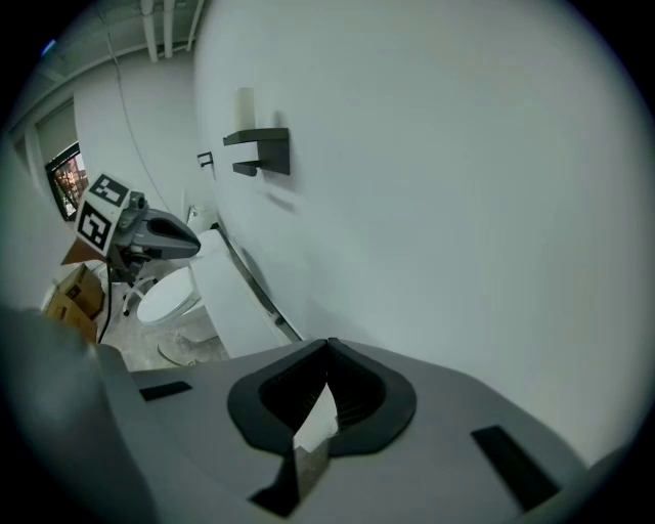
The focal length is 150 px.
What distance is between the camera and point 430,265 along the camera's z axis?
17.8cm

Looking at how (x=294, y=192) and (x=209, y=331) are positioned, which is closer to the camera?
(x=294, y=192)

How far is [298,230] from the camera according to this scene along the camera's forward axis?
0.38 m

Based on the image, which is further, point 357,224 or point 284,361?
point 357,224

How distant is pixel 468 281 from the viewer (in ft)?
0.48

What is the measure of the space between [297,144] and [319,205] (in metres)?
0.13

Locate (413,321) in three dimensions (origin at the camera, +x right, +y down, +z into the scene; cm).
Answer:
(14.3, 9.7, 23.3)

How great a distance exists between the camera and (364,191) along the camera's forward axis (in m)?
0.20

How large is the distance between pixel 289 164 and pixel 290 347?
0.33m

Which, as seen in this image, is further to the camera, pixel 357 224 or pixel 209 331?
pixel 209 331

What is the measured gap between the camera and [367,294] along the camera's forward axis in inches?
11.47

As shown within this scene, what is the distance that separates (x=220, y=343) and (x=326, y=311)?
99.0cm

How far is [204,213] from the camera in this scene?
1.28 m

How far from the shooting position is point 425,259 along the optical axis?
0.18m

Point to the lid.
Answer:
[168, 297]

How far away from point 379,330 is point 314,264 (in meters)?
0.22

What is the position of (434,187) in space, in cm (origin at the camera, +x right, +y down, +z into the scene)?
(11.2, -8.1, 13.6)

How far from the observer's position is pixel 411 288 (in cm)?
21.3
